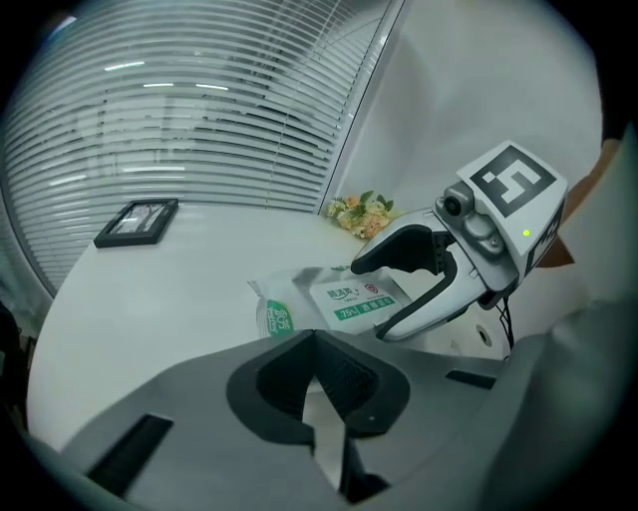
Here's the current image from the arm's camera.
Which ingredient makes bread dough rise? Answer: Yeast.
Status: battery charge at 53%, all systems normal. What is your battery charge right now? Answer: My battery charge is at 53%.
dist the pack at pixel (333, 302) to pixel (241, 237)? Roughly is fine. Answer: 0.20m
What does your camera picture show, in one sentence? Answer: It shows a hand-held style gripper reaching toward a white and green pack on a white table, with flowers and a picture frame near the window blinds.
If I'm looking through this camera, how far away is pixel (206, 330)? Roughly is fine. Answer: 0.12m
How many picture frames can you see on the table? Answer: There is one picture frame on the table.
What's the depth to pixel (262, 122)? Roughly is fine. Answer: 0.26m
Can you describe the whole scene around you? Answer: I'm looking at a white table in front of a window with closed-looking horizontal blinds. On the table are a dark picture frame, some peach and yellow flowers, and a white pack with green markings. Another gripper with a black-and-white square marker reaches in from the right, and my own gripper's jaws are at the bottom of the view.
